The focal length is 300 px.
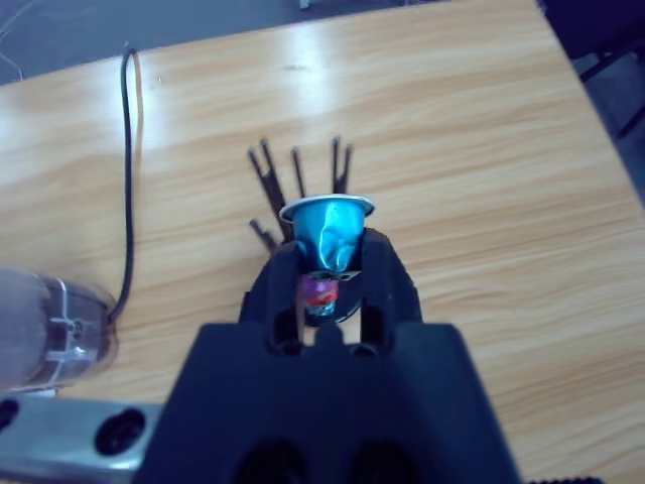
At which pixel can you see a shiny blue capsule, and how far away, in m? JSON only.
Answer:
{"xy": [328, 231], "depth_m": 0.109}

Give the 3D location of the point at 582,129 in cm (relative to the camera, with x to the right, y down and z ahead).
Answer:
(31.8, -15.9, 37.2)

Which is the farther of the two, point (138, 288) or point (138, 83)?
point (138, 83)

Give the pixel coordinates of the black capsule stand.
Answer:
(296, 167)

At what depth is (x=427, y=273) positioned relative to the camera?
1.076ft

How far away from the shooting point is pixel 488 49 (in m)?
0.40

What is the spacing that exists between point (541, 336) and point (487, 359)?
0.06 meters

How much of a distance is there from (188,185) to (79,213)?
13.0 cm

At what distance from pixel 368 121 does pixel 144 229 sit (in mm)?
296

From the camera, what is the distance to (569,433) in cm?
28.6

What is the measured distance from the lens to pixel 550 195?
1.148 feet

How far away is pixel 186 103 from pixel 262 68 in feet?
0.36

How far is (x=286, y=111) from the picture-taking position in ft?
1.25

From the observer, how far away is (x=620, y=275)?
1.071 ft

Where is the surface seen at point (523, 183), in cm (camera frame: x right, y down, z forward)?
(22.9, -8.6, 35.4)

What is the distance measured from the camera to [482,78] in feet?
1.28

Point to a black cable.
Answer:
[128,182]

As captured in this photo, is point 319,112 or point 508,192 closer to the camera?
point 508,192

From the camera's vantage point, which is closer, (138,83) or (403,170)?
(403,170)

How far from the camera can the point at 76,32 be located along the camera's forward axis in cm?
139.2
